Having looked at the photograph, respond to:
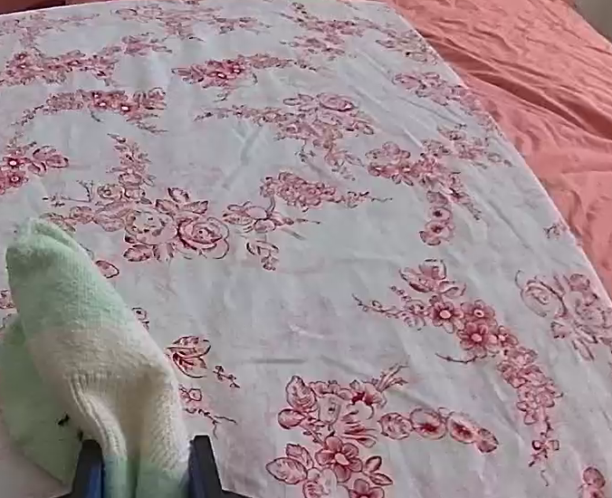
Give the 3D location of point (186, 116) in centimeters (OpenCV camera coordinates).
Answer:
(-4.9, -5.7, 23.2)

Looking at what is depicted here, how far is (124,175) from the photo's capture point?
19.7 cm

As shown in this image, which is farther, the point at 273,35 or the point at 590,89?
the point at 590,89

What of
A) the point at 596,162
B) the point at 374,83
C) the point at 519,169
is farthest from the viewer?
the point at 596,162

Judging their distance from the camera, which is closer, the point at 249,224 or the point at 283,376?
the point at 283,376

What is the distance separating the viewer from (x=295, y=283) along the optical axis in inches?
6.63

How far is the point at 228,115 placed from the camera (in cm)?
23.5

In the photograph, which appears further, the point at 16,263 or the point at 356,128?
the point at 356,128

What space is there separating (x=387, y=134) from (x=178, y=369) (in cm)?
14.5

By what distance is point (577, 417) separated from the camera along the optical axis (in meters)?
0.147

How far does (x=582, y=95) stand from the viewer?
0.979 m

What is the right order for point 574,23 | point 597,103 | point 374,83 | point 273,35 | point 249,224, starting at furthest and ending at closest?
point 574,23
point 597,103
point 273,35
point 374,83
point 249,224

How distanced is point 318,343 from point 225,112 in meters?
0.124

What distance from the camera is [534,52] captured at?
1.110m

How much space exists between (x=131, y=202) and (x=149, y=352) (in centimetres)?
8.7

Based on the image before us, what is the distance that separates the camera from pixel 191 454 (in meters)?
0.104

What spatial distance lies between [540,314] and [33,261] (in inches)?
6.04

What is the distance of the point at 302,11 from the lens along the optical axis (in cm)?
34.5

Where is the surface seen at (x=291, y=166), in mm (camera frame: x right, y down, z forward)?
(-5, -31, 212)

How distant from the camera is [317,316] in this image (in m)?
0.160

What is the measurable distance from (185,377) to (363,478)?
52 mm

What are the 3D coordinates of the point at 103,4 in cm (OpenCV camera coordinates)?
(-12.4, -16.9, 33.5)
